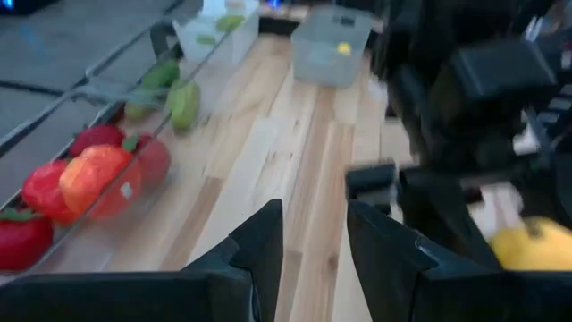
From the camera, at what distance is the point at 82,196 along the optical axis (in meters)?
0.288

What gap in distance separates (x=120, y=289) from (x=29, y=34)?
3.550 m

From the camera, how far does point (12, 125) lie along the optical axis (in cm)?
176.8

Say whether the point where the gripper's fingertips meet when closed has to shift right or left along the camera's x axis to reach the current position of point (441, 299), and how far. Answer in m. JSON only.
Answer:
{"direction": "right", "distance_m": 0.017}

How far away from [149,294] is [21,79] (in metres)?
2.884

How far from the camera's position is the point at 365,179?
0.646ft

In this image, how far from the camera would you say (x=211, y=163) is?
1.469 ft

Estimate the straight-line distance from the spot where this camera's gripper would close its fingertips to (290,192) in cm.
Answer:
30.8

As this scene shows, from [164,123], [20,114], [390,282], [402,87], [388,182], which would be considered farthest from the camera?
[20,114]

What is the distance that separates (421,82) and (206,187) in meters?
0.308

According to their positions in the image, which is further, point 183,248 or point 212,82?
point 212,82

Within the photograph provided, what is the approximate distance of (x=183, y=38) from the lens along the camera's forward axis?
605 mm

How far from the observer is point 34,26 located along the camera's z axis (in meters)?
2.624

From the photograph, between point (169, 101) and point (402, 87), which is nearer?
point (402, 87)

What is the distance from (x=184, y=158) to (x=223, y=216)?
0.419ft

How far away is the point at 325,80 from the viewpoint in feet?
1.869

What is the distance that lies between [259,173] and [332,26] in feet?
1.433

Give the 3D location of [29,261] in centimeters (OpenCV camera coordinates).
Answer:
(-27.6, 10.4, 30.5)

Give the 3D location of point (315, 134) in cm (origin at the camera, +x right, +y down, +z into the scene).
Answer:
(4.5, -5.1, 50.0)

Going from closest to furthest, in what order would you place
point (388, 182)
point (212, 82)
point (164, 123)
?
point (388, 182) < point (164, 123) < point (212, 82)

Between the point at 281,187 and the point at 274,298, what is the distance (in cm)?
33.6

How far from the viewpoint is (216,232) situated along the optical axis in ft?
1.220

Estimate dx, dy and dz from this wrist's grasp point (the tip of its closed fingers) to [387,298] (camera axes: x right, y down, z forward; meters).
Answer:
(0.015, 0.015, -0.037)

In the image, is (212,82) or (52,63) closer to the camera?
(212,82)

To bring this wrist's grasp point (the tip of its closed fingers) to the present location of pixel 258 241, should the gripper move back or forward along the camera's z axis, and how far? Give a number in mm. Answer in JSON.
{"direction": "back", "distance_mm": 38}

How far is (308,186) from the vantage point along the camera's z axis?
16.76 inches

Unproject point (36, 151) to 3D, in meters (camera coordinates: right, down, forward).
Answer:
(-0.321, -0.016, 0.364)
